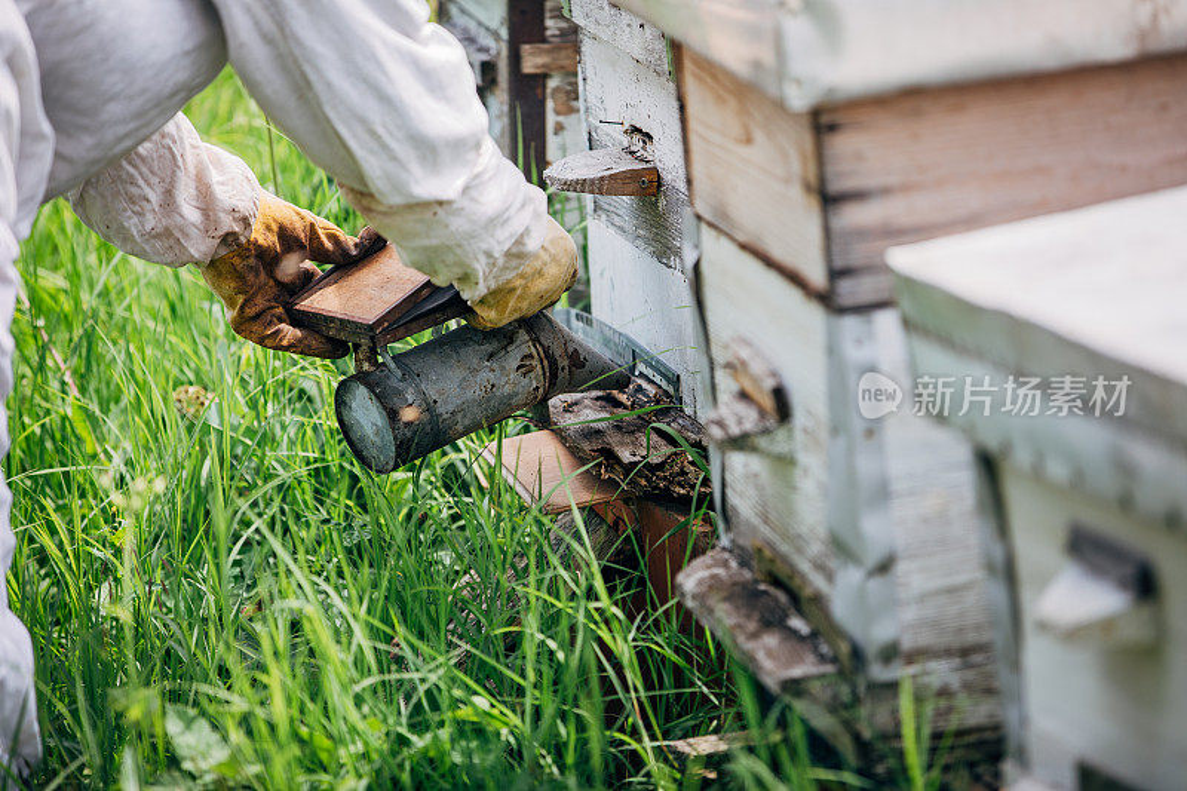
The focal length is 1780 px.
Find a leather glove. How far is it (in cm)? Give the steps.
Pixel: (281, 275)
Opposite edges: (252, 342), (307, 212)
Span in pixels = sqrt((307 - 252)^2 + (342 - 212)^2) = 141 px
Physical span: about 11.0 cm
Depth = focal length * physical span / span in pixels = 1780 * 11.0 / 141 = 138.9 cm
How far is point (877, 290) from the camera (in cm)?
98.8
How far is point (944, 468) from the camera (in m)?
1.000
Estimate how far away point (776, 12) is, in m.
0.958
